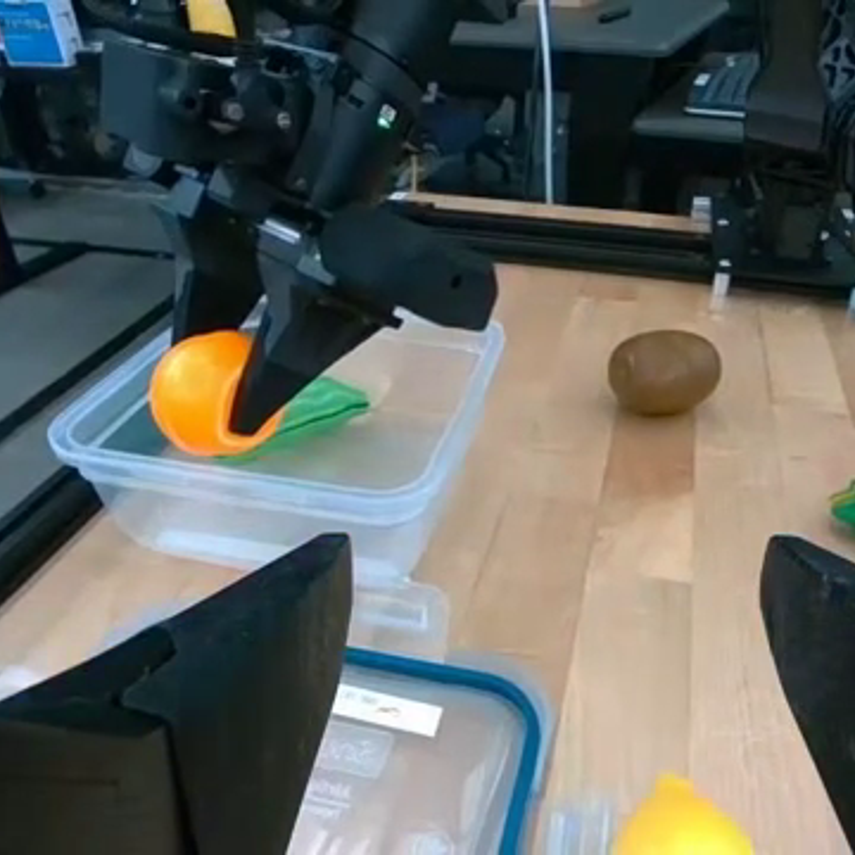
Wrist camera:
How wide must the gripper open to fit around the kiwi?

6.4 centimeters.

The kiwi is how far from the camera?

43.3 centimeters.

